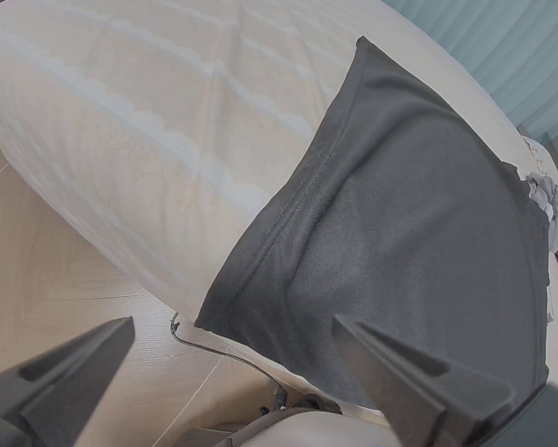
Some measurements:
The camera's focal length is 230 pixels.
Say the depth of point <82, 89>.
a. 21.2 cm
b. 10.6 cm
b. 10.6 cm
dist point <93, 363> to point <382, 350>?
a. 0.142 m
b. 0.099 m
b. 0.099 m
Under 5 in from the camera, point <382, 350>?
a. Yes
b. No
a. Yes
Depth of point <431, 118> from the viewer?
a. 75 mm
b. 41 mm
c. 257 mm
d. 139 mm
c. 257 mm
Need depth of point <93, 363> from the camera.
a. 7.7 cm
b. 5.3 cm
b. 5.3 cm
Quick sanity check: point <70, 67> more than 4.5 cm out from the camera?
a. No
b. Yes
b. Yes
